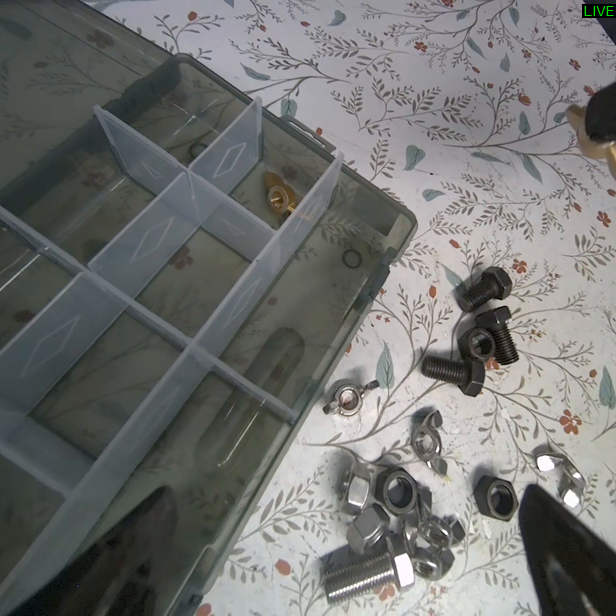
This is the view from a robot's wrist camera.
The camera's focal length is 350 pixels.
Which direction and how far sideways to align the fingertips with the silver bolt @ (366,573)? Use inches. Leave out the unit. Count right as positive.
0.4
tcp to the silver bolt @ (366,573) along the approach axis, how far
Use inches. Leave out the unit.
1.8
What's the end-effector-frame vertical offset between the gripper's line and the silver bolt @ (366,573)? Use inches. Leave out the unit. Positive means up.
-4.8
